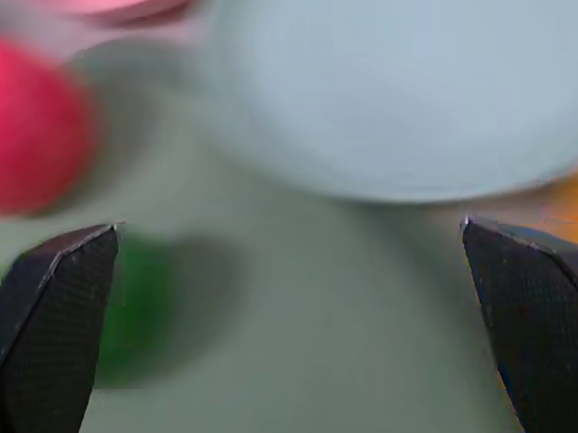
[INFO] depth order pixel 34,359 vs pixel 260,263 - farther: pixel 260,263
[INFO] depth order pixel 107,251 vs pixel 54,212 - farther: pixel 54,212
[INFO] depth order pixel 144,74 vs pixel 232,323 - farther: pixel 144,74
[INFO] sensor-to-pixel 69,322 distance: 7.3 cm
